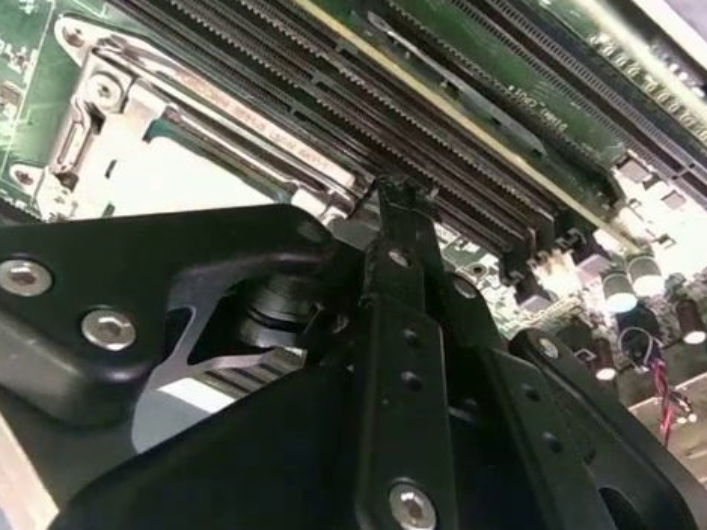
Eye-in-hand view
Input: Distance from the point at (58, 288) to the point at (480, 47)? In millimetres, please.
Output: 103 mm
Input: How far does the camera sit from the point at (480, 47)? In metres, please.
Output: 0.133 m
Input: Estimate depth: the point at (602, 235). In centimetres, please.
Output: 14.9 cm
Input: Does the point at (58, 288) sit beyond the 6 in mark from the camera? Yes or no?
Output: no
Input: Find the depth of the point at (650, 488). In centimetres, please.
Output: 9.3 cm
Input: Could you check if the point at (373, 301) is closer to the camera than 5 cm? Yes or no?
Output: no
